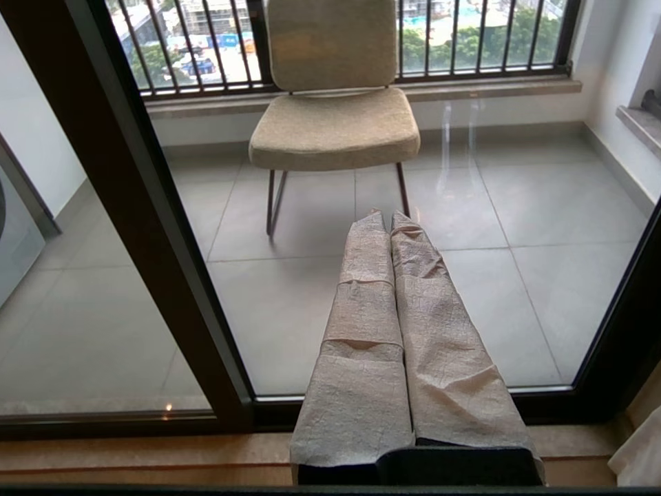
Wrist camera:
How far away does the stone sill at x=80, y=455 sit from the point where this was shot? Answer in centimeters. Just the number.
111.5

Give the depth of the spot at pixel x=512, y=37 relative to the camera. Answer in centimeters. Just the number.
172.1

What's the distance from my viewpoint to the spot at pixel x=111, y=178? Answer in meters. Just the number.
0.655

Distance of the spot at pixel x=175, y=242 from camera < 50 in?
yes

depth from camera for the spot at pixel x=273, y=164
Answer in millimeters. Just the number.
1427

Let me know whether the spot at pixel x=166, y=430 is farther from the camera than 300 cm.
no

